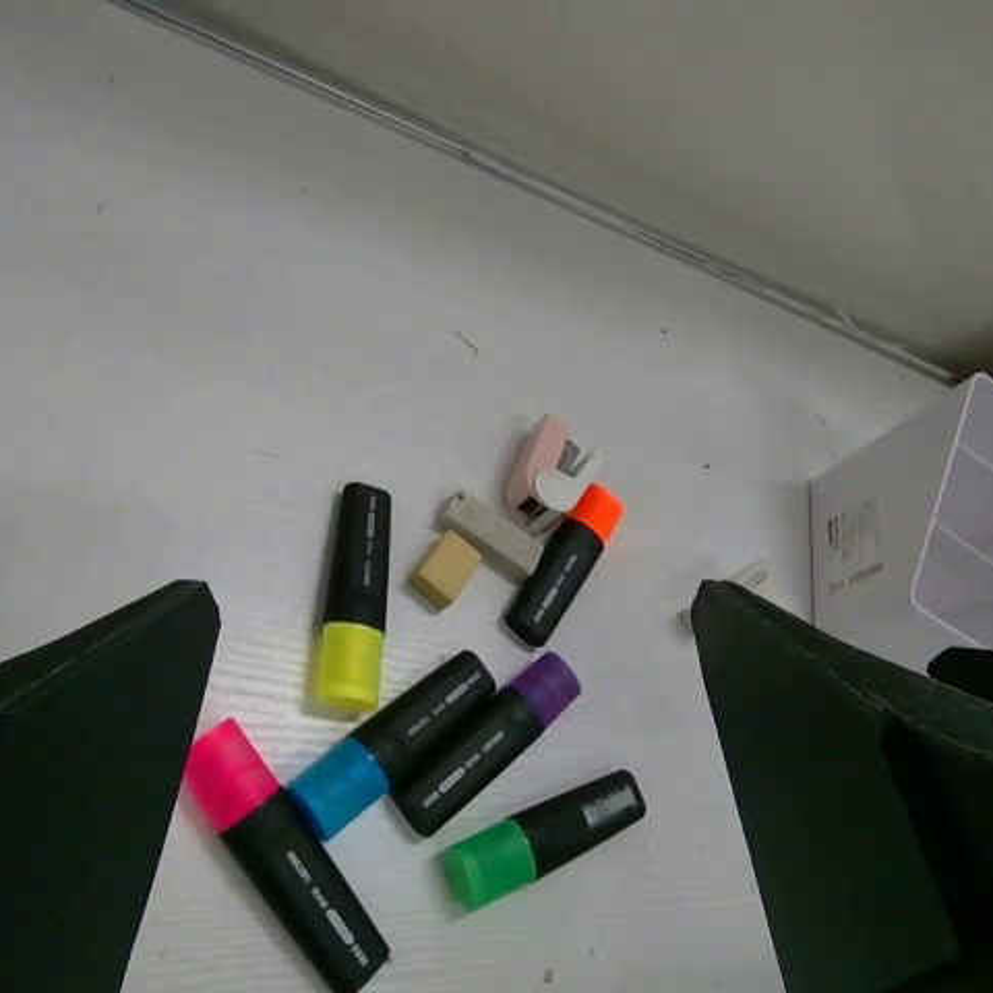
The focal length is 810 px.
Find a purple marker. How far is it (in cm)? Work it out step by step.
Pixel: (522, 712)
Edge pixels: (466, 722), (508, 764)
Size in the image = √((508 − 466)² + (764 − 722)²) = 59 px
Actual size ≈ 2.6 cm
Depth = focal length × actual size / size in the image = 810 × 2.6 / 59 = 35.7 cm
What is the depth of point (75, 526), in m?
0.312
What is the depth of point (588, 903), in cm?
35.1
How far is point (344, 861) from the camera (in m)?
0.306
